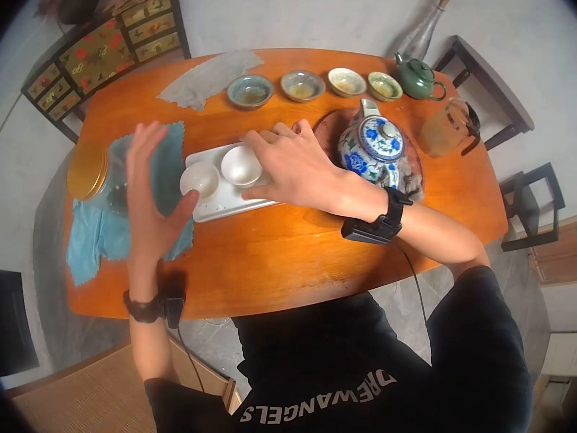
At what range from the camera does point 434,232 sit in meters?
0.241

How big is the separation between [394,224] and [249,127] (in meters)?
0.315

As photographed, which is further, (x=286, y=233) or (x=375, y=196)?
(x=286, y=233)

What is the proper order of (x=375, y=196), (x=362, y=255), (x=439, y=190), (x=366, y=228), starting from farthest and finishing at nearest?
(x=439, y=190) > (x=362, y=255) > (x=366, y=228) > (x=375, y=196)

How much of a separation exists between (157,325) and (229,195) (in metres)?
0.246

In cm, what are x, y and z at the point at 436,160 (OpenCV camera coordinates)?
(36.8, -13.7, 45.0)

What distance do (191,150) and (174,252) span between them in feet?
0.619

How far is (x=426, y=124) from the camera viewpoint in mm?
384

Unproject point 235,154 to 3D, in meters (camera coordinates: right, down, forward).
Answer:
(-0.082, -0.095, 0.328)

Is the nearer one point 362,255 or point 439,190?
point 362,255

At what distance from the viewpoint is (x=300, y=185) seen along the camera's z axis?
250mm

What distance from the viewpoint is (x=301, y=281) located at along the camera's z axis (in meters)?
0.350

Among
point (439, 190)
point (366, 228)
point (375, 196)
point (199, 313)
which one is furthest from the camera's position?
point (439, 190)

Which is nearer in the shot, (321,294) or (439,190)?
(321,294)

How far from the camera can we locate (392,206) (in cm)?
23.9

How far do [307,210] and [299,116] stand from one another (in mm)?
200

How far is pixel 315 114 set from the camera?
0.425 metres

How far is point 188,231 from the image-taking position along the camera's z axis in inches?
13.33

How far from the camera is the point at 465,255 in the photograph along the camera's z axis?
0.228 metres

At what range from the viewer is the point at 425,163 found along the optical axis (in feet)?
1.481

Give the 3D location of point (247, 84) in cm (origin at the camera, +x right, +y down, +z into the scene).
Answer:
(-8.5, -26.5, 38.4)

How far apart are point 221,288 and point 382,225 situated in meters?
0.256

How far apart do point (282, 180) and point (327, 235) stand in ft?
0.494
